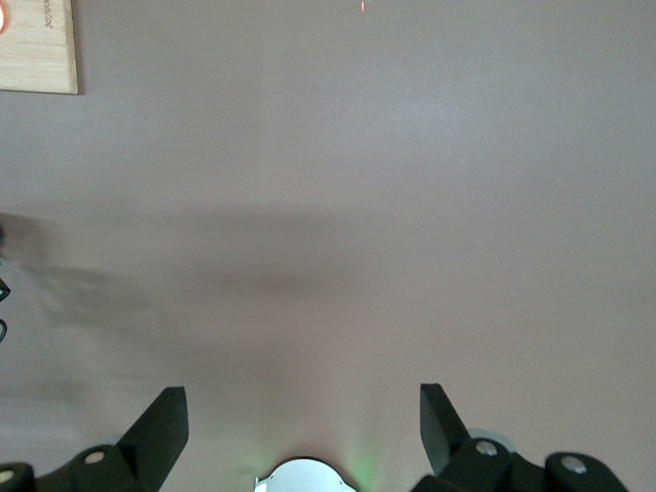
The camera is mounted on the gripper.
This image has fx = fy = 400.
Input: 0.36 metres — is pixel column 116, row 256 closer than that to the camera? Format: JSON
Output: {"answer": false}
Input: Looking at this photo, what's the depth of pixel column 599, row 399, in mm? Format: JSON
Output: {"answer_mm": 658}
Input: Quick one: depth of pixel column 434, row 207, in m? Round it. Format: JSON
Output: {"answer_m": 0.60}
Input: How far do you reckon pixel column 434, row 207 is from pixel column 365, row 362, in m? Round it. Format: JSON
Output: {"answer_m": 0.28}
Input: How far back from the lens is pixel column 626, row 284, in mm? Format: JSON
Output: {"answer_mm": 612}
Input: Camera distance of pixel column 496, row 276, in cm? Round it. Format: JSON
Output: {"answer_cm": 62}
